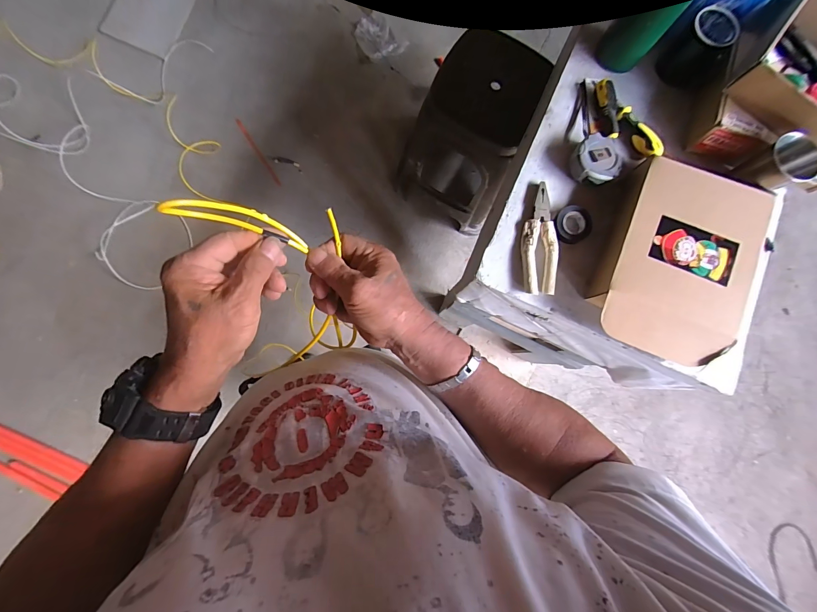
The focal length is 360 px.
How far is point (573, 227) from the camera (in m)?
0.629
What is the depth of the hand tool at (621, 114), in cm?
66.8
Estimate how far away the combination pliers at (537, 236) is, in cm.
63.4
